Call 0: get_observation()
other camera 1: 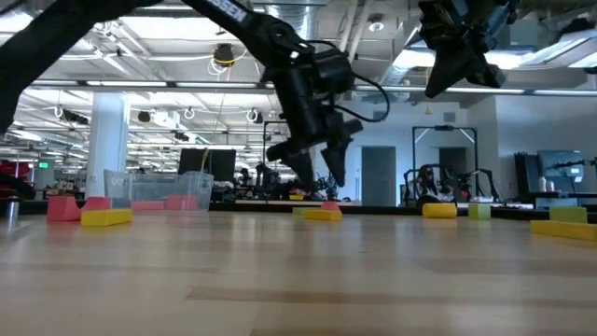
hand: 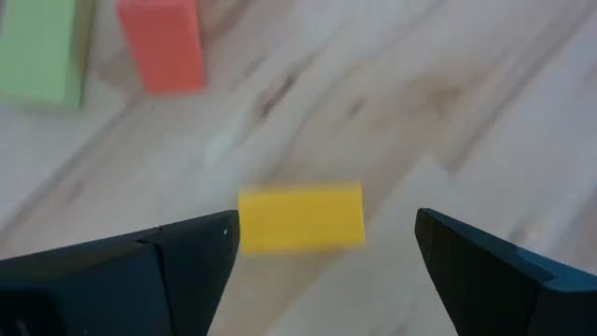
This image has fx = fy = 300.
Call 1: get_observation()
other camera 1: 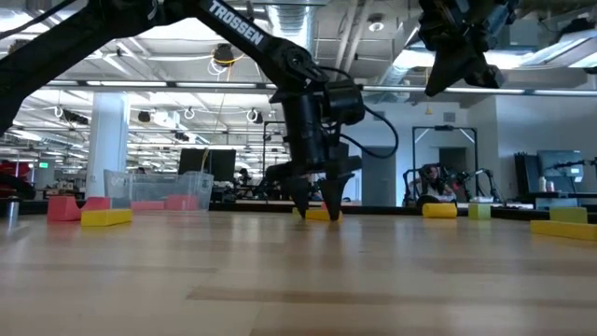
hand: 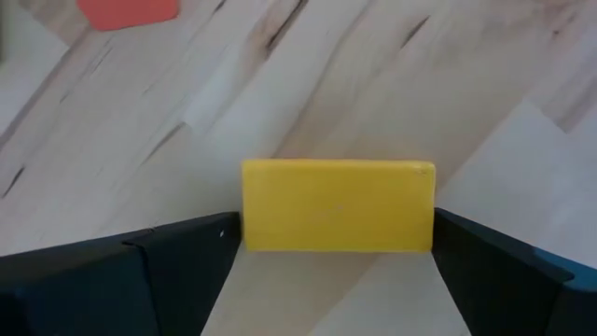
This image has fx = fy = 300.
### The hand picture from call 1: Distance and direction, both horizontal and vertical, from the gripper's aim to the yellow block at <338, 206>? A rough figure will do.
right 0 centimeters; up 2 centimeters

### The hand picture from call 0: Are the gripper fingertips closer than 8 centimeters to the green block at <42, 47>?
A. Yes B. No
B. No

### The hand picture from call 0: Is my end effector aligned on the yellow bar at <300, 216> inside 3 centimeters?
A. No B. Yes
B. Yes

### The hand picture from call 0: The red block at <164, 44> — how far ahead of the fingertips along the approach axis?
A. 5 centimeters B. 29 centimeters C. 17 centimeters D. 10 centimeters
A. 5 centimeters

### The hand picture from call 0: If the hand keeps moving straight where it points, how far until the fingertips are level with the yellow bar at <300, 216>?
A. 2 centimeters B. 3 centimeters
B. 3 centimeters

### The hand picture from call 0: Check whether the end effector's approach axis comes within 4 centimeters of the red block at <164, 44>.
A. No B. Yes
A. No

